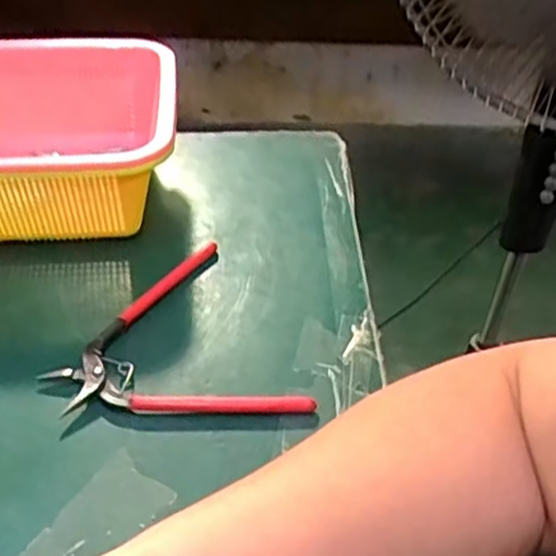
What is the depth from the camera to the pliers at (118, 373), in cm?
45.3
